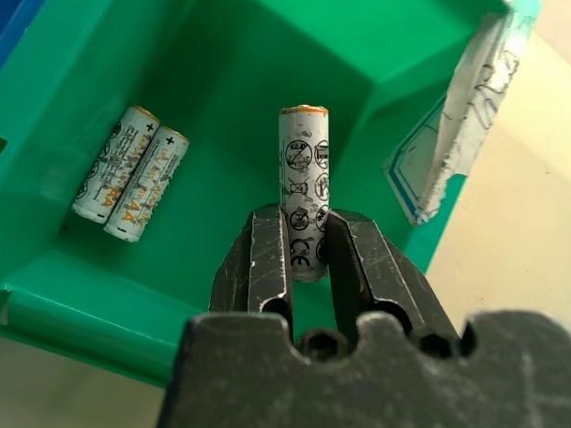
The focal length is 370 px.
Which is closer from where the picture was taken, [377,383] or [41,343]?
[377,383]

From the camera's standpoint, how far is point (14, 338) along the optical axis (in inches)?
4.09

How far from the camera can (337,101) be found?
0.20 meters

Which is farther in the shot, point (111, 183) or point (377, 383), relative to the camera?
point (111, 183)

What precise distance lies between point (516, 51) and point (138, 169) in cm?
15.2

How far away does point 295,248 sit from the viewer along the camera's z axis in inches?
3.88

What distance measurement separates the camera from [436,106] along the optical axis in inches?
5.59

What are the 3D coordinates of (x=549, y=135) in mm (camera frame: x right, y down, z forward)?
(177, -53, 248)

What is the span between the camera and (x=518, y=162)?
23.8cm

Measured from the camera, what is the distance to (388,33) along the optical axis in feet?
0.54

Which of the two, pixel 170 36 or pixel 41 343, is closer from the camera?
pixel 41 343

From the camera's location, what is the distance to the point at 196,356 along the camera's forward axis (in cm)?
5.2

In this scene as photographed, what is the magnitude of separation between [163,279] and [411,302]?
0.435 feet

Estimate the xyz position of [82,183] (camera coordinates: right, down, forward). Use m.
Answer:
(-0.086, -0.013, 0.154)

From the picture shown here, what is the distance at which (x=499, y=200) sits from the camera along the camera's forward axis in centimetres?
23.2

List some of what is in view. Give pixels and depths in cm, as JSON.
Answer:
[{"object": "deep green plastic bin", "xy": [216, 70], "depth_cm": 17.8}, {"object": "silvery-grey cylindrical battery", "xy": [305, 192], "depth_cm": 9.8}]

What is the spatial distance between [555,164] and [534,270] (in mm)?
73

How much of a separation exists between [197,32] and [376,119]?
0.10 meters
